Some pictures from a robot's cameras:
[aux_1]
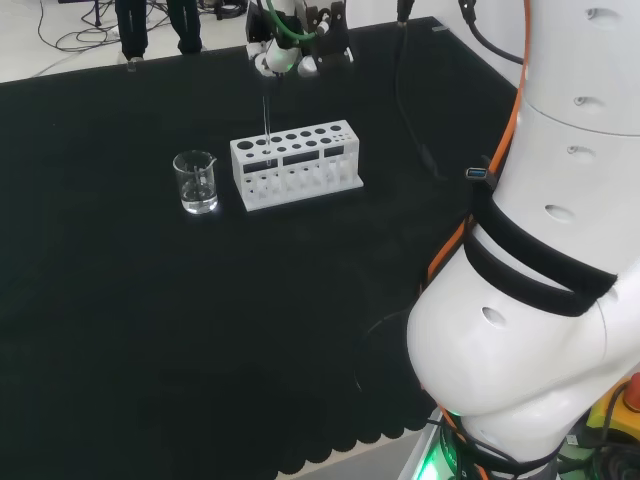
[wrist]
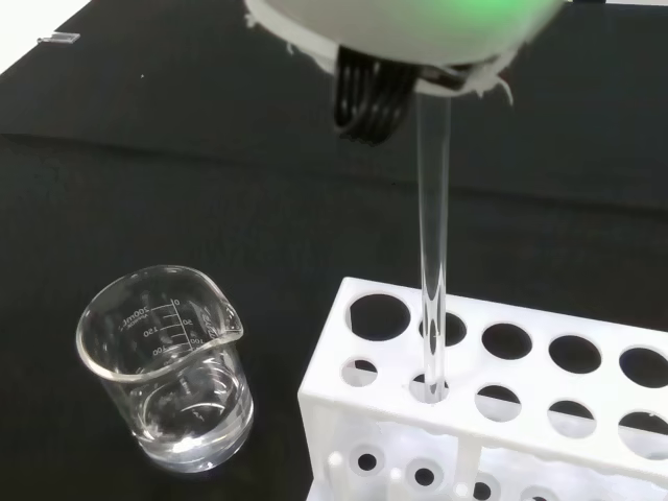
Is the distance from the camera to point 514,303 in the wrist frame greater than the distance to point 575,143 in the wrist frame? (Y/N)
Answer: N
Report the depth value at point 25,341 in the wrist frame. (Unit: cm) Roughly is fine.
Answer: 42 cm.
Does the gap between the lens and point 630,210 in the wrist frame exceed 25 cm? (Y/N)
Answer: Y
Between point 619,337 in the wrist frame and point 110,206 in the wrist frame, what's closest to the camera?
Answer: I'd say point 619,337 in the wrist frame.
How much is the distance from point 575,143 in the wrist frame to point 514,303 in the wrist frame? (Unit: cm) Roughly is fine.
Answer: It comes to 19 cm.
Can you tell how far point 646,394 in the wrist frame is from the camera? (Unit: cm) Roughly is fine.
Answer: Somewhere near 26 cm.
